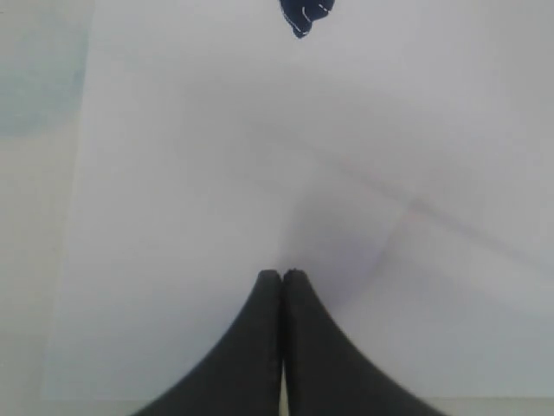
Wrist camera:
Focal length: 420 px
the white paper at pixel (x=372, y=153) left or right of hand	right
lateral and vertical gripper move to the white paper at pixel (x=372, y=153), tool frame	right by 32 mm / up by 32 mm
